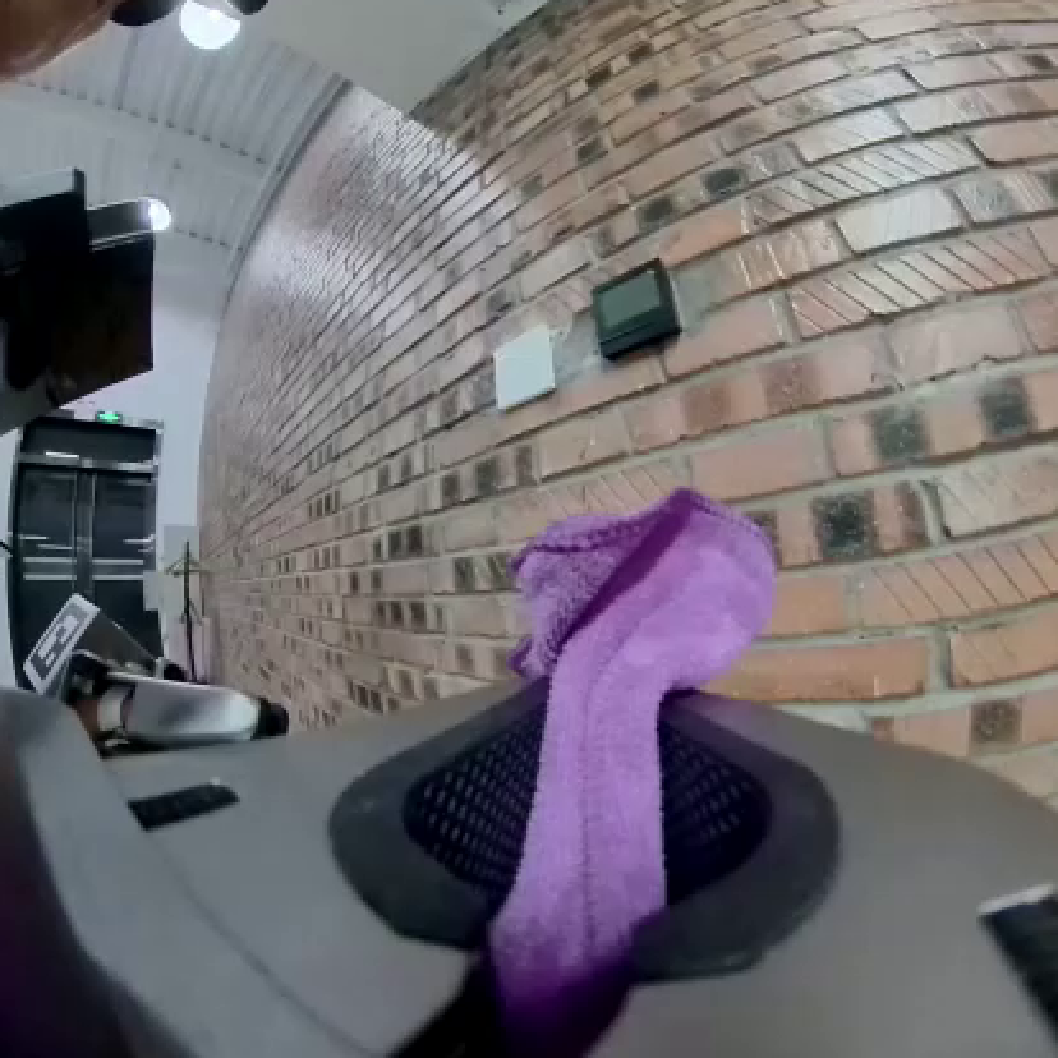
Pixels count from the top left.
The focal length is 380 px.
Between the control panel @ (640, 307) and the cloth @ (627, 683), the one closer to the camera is the cloth.
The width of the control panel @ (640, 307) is 8.5 cm.
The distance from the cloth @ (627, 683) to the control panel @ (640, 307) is 37.4 cm.
